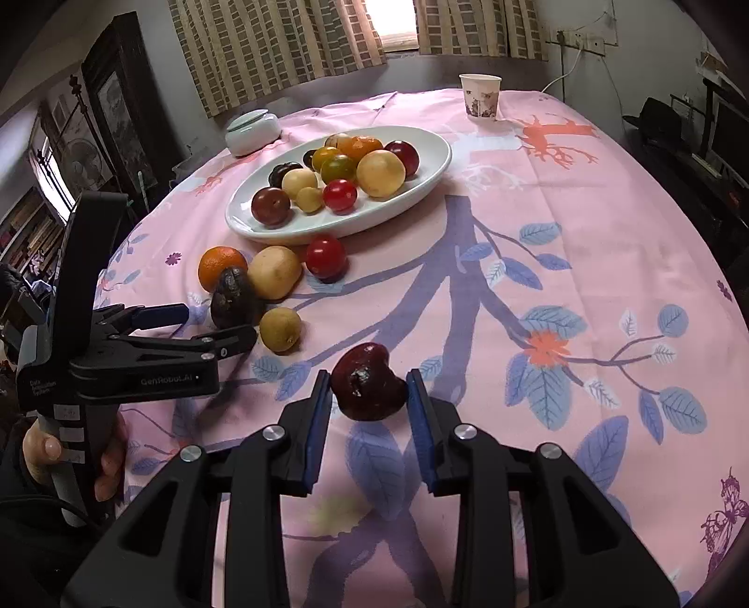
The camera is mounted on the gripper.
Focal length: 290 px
Tell me if the dark red fruit is wider than 4.7 centimeters. Answer: No.
Along the viewing direction, how far away is the dark red fruit (cm)? Answer: 10.9 centimeters.
